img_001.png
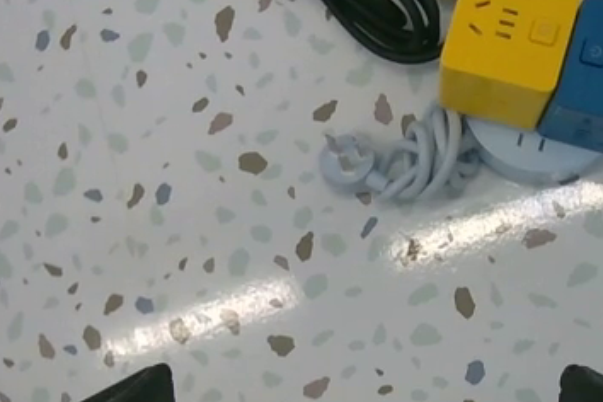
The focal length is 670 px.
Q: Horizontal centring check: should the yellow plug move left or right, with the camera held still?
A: left
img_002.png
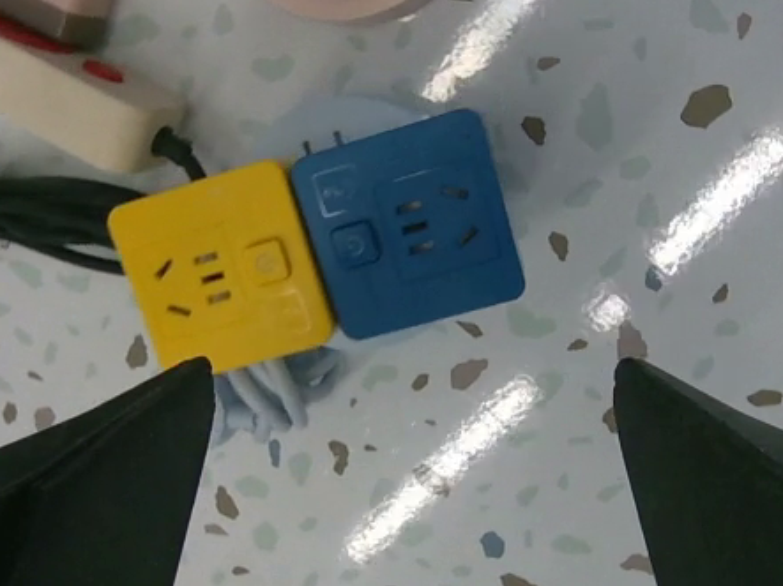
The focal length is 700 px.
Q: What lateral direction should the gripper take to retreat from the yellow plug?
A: right
